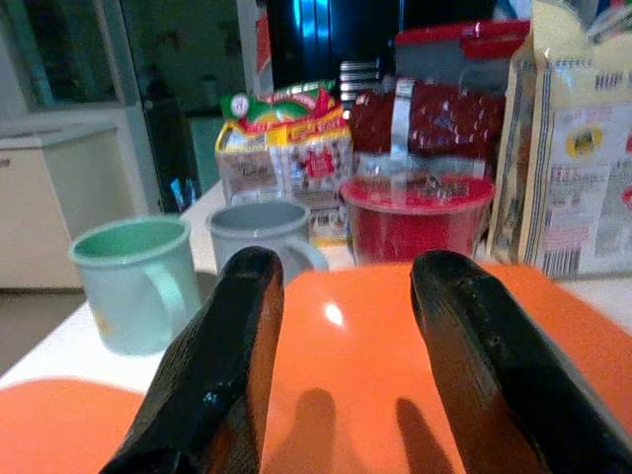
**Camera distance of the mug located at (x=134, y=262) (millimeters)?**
~257 mm

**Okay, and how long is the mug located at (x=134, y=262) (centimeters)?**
~10.5 cm

